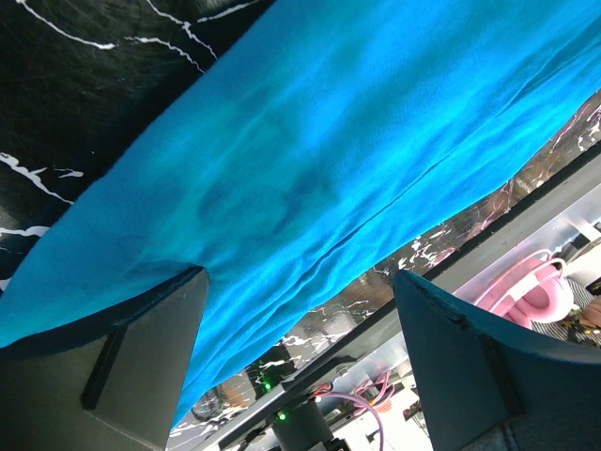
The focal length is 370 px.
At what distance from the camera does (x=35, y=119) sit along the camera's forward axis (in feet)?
0.250

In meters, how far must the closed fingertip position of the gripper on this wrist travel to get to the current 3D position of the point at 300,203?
0.032

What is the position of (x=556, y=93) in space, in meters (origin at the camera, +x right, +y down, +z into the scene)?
(0.117, -0.062, 0.166)

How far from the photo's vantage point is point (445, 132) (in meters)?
0.142

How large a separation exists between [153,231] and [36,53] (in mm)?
53

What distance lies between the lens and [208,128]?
0.092 meters

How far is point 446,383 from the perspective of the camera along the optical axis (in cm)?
9.6

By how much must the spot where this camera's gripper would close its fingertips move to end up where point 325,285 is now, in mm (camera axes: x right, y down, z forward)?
(14, 9, 39)

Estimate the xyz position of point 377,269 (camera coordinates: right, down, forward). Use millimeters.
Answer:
(54, 29, 261)

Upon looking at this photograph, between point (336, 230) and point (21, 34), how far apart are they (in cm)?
11.9

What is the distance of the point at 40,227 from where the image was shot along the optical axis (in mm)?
97

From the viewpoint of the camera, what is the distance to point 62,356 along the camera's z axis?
6.3cm

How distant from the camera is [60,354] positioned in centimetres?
6.3

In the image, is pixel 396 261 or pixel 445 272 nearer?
pixel 396 261

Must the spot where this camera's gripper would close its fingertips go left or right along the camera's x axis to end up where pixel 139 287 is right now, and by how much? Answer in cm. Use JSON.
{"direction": "left", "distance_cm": 5.3}

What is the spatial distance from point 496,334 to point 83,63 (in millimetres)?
104

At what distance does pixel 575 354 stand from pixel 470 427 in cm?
3.0

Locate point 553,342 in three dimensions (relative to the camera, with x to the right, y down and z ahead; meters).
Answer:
(0.054, 0.024, 0.077)

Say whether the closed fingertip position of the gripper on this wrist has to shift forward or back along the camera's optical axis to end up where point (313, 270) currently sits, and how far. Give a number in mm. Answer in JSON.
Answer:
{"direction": "forward", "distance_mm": 28}

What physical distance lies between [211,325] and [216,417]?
23.4 centimetres

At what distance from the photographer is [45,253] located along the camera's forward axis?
9.7cm

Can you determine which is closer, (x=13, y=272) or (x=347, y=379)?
(x=13, y=272)

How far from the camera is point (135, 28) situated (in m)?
0.073

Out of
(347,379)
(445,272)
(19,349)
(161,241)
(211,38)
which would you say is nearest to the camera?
(19,349)

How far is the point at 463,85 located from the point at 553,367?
0.103 meters

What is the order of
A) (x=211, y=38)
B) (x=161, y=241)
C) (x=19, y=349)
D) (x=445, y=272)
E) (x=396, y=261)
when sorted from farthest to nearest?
1. (x=445, y=272)
2. (x=396, y=261)
3. (x=161, y=241)
4. (x=211, y=38)
5. (x=19, y=349)
